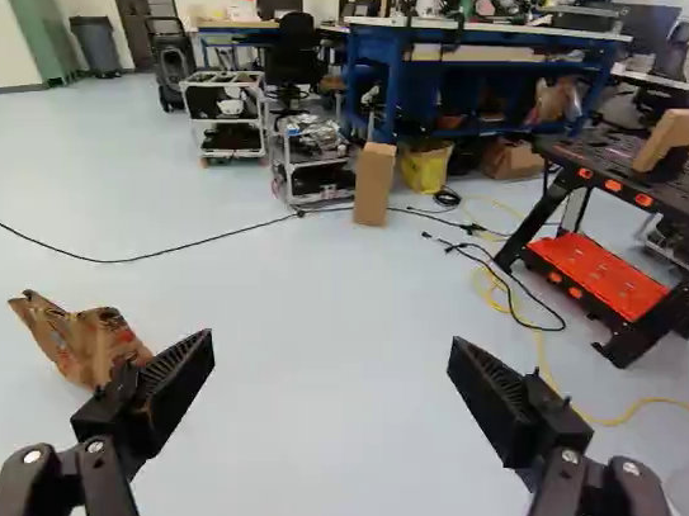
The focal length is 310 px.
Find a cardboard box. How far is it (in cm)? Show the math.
Position in the image: (376, 159)
Edge pixels: (367, 225), (378, 143)
Span in the image = sqrt((378 - 367)^2 + (225 - 143)^2) = 83 px
Physical span: about 48.0 cm
Distance from the camera = focal length * physical span / span in the image = 310 * 48.0 / 83 = 179.3 cm
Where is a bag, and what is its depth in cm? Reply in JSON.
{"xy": [88, 342], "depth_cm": 100.7}
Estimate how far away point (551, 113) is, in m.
2.442
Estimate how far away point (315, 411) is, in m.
1.050
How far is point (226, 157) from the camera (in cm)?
277.1
